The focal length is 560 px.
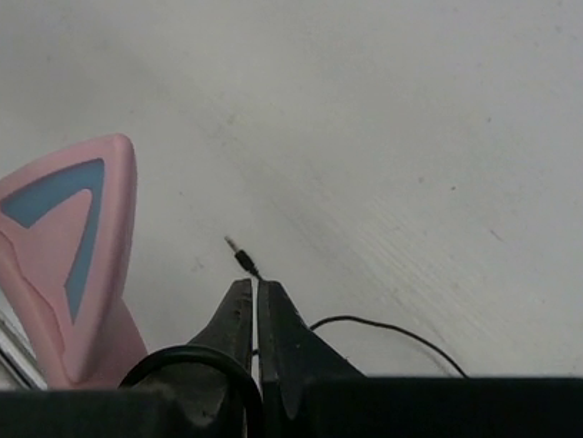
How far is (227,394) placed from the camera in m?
0.075

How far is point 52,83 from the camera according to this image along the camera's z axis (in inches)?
17.08

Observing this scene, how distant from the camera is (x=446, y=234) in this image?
397 mm

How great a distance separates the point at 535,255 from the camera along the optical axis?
39.1 centimetres

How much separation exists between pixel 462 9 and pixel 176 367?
40.4cm

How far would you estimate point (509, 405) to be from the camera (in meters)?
0.034

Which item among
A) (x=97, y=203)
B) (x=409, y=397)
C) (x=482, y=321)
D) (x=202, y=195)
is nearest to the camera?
(x=409, y=397)

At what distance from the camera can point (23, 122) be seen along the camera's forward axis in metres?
0.431

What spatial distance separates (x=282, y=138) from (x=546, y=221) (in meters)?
0.192

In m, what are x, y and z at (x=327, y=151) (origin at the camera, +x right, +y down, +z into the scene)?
(0.026, -0.050, 0.411)

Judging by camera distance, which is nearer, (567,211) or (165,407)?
(165,407)

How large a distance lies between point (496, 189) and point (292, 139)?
0.486 feet

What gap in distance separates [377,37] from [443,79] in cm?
5.8

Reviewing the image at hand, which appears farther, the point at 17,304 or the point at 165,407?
the point at 17,304

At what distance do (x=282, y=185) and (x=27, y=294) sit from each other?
0.292 metres

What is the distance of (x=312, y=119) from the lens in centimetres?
41.5

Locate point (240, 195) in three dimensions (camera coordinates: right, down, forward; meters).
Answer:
(-0.037, -0.018, 0.411)

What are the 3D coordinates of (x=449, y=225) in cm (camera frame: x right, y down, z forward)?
(10.9, 0.4, 39.8)

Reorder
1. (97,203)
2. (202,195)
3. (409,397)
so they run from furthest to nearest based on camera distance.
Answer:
(202,195)
(97,203)
(409,397)

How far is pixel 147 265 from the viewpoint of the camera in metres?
0.408

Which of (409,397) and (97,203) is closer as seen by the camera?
(409,397)

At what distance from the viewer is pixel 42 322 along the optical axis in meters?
0.124

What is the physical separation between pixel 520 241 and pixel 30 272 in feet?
1.125
